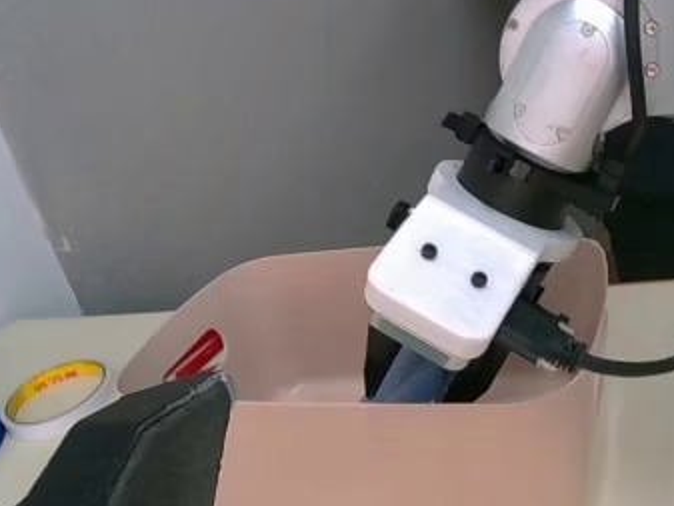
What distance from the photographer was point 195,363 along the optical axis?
479mm

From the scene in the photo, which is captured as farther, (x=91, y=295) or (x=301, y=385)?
(x=91, y=295)

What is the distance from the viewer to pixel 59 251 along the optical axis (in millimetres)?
902

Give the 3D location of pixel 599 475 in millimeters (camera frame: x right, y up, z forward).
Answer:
(138, -117, 396)

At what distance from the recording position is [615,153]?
0.922ft

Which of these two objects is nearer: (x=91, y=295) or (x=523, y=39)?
(x=523, y=39)

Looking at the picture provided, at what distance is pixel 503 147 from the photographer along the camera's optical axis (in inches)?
11.16

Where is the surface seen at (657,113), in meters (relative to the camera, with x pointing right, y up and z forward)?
(0.114, 0.050, 0.274)

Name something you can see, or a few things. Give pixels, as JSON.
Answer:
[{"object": "container", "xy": [391, 479]}]

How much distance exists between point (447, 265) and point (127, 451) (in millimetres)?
201

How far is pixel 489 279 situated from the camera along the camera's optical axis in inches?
10.37

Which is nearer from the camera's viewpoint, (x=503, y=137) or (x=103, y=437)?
(x=103, y=437)

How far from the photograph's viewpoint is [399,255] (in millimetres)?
267

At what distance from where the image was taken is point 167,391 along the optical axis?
0.093 metres

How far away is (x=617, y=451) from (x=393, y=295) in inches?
8.61

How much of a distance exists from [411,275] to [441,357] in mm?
32

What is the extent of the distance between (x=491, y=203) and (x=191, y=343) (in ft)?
0.845

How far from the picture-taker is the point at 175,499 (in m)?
0.080
